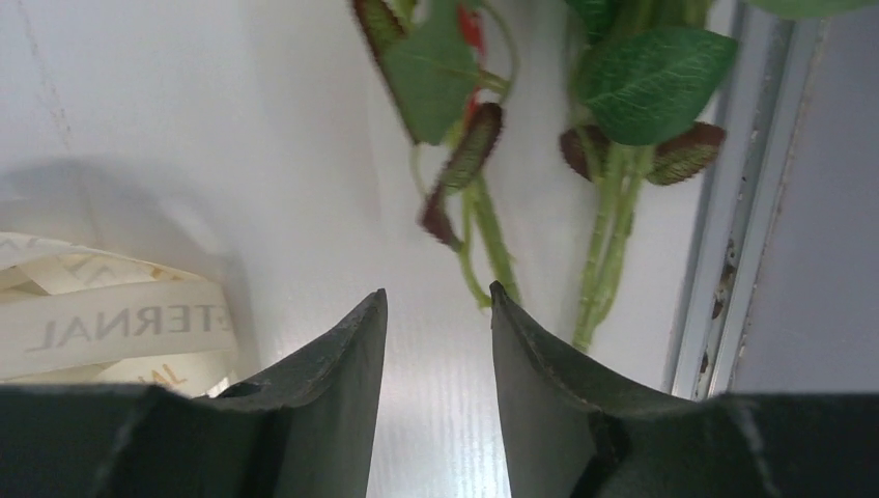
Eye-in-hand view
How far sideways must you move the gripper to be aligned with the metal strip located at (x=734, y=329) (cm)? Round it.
Right by 12cm
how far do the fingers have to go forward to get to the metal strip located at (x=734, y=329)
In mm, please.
About 8mm
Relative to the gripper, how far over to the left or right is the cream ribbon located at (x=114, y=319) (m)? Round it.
Left by 0.10m
